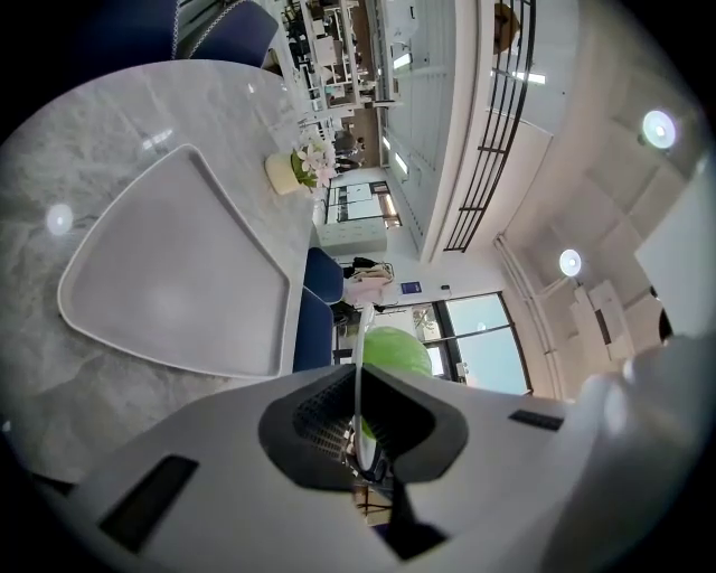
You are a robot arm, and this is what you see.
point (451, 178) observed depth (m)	2.34
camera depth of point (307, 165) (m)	0.38
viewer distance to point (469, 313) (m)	3.61
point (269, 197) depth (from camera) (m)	0.41
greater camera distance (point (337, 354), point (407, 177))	point (407, 177)
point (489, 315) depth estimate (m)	3.54
